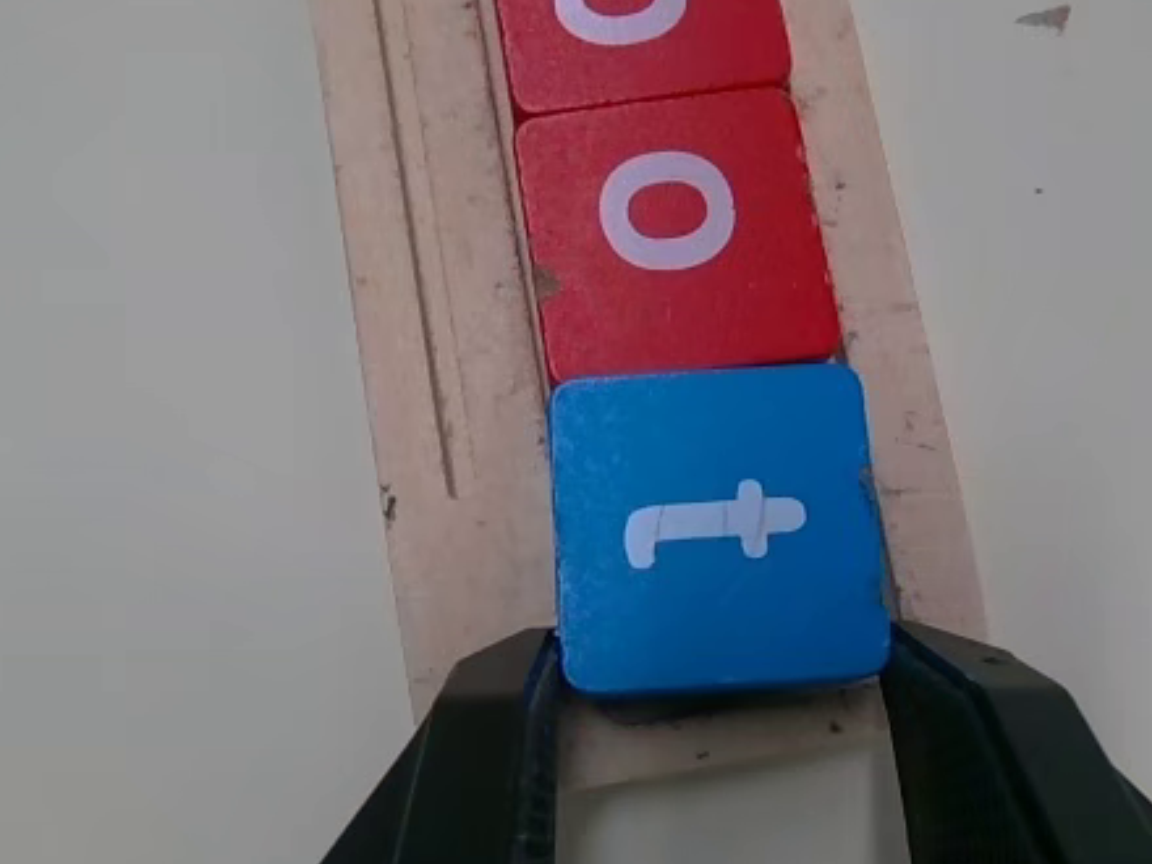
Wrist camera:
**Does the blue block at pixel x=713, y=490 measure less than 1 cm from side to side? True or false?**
false

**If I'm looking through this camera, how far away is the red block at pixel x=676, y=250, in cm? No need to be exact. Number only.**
11

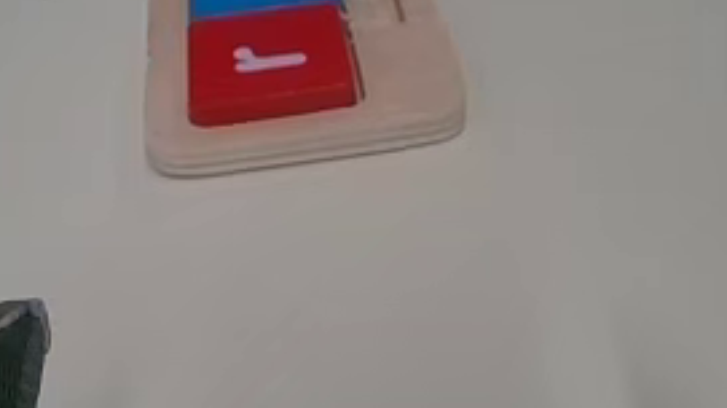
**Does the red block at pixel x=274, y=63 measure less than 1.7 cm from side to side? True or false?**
false

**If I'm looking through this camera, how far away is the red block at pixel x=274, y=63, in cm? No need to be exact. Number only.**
21

